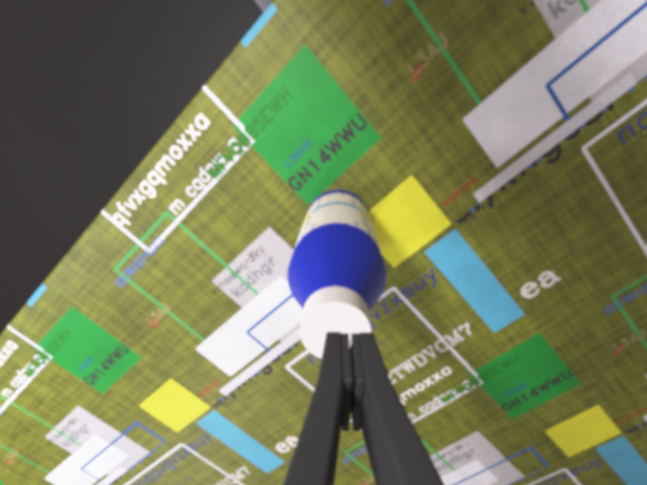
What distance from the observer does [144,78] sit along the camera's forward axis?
968 mm

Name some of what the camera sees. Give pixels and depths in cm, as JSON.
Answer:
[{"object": "bottle", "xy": [335, 269], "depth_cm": 15.0}]

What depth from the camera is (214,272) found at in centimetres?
30.9

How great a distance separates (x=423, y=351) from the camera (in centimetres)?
33.0

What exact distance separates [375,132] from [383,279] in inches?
5.45

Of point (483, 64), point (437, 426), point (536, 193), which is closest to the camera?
point (483, 64)

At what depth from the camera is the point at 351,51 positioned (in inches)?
9.34

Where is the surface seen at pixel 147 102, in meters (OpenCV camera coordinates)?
(-0.545, -0.431, 0.992)

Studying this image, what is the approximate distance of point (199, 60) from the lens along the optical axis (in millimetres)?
943

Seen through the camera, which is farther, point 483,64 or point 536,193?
point 536,193

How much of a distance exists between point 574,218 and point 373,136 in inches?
7.50

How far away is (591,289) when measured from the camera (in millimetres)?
295

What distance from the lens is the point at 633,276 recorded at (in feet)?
0.94

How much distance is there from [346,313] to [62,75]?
1284 millimetres

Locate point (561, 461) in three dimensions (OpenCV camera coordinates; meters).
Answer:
(0.295, 0.272, 0.378)

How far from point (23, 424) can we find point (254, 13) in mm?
1019

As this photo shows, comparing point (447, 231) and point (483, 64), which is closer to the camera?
point (483, 64)

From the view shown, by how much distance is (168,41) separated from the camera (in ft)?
3.05
